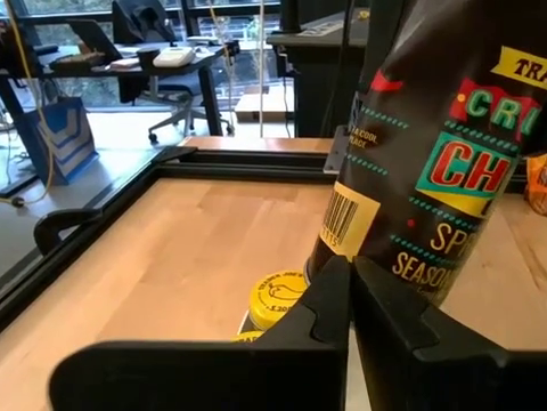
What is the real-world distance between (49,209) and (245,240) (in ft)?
7.633

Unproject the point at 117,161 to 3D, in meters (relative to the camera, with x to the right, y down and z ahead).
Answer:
(-1.165, -0.331, 2.894)

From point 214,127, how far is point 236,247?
196.7cm

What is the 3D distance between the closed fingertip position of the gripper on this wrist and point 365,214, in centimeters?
2.0

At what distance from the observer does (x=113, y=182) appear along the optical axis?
8.469 feet

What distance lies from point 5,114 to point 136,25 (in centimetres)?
163.5

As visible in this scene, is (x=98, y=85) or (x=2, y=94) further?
(x=98, y=85)

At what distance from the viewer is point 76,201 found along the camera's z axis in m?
2.429

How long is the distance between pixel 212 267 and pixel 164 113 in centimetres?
330.4

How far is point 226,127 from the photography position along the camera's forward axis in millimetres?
3037

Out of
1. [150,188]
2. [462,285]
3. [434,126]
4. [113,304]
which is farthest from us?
[150,188]

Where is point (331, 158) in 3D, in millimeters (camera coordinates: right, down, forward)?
(94, -76, 591)

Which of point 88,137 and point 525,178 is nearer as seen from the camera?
point 525,178

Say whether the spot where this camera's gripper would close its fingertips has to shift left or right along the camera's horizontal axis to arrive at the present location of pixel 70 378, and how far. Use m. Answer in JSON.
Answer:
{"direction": "left", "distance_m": 0.040}

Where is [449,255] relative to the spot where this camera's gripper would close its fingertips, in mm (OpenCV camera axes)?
(34, -5, 0)

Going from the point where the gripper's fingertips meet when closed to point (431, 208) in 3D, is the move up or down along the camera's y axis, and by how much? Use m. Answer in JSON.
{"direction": "up", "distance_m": 0.019}

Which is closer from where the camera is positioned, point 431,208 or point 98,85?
point 431,208

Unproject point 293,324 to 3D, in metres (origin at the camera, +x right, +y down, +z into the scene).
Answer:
(0.004, 0.021, 0.065)

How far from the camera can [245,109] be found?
3.209 meters

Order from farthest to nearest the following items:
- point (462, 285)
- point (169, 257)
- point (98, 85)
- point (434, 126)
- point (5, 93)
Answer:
1. point (98, 85)
2. point (5, 93)
3. point (169, 257)
4. point (462, 285)
5. point (434, 126)

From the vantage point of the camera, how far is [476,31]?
0.295ft

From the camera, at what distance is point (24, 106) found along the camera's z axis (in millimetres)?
2515

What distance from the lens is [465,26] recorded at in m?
0.091

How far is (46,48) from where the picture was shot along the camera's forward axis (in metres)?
2.267

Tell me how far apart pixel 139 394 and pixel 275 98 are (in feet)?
11.007

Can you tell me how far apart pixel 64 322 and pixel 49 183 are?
2.577m

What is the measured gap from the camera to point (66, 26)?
10.210 feet
